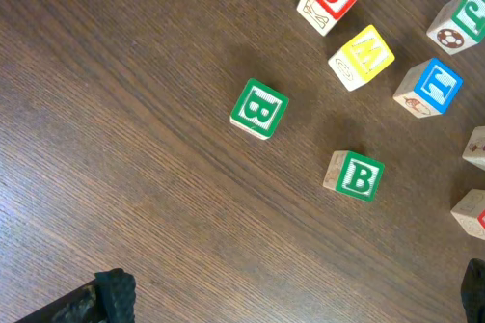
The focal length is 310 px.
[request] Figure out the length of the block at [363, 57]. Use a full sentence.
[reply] The length of the block at [363, 57] is about 4.0 centimeters.
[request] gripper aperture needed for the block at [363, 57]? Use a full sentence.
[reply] To fit around the block at [363, 57], the fingers should spread 2.8 centimeters.
